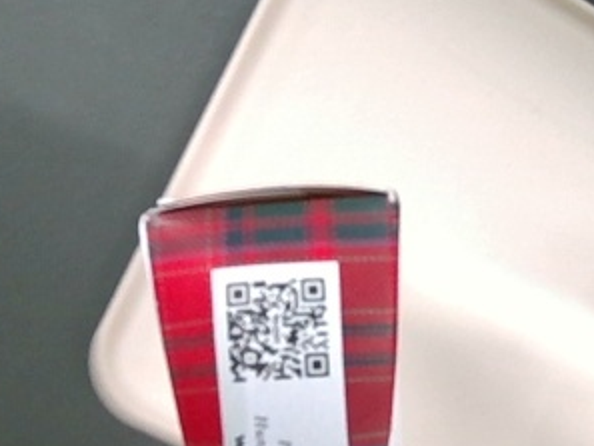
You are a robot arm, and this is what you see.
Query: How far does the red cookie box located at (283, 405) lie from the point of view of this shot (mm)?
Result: 122 mm
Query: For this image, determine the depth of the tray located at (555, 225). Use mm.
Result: 363 mm
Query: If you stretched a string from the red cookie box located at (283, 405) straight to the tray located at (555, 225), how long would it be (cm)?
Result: 27.4 cm
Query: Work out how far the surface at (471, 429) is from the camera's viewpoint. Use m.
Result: 0.375 m
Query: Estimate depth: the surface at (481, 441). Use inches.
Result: 14.8 in
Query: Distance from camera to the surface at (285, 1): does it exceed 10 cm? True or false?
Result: true
